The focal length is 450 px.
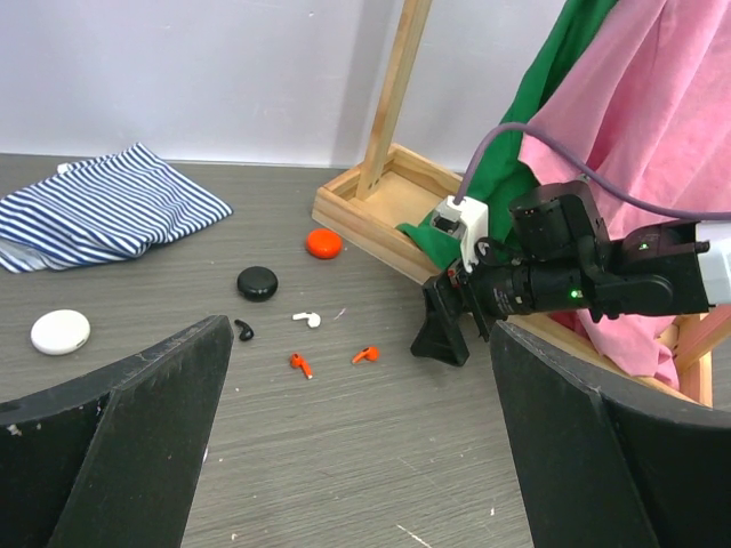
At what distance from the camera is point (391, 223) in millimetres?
699

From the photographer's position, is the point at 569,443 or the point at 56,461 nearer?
the point at 56,461

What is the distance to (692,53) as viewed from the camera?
1.266 ft

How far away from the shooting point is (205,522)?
36.4 centimetres

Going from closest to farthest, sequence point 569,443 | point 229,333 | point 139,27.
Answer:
1. point 569,443
2. point 229,333
3. point 139,27

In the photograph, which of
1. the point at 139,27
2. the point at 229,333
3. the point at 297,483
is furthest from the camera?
the point at 139,27

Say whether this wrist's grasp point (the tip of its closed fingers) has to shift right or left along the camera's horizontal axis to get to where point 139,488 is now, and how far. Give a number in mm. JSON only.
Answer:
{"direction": "left", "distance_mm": 43}

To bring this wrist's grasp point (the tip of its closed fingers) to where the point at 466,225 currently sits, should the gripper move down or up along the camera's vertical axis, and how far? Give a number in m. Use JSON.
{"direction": "up", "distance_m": 0.068}

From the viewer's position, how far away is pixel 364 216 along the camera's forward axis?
2.064 ft

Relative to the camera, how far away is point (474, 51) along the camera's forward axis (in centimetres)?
74.9

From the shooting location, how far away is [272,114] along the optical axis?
723mm

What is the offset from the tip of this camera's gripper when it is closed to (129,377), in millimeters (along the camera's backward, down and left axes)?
(59, 4, 46)

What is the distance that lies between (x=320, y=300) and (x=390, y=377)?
132 mm

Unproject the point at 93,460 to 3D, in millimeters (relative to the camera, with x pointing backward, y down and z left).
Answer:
(-74, 31, 45)

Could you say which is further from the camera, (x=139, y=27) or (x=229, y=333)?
(x=139, y=27)

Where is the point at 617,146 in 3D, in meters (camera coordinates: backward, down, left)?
(-0.441, -0.129, -0.250)

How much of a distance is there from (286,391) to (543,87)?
0.41 m

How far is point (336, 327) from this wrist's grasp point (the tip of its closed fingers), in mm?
395

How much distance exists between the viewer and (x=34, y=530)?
6.6 cm

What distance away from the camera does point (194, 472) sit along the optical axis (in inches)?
4.67

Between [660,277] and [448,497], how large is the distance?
27.2cm

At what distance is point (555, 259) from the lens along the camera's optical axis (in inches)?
16.15

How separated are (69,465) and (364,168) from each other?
664 millimetres

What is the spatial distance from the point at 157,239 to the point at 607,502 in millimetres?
554

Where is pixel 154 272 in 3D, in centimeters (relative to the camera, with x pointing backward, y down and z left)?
(-53.3, -0.4, 25.3)

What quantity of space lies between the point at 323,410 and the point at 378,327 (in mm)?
135

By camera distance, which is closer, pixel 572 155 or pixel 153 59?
pixel 572 155
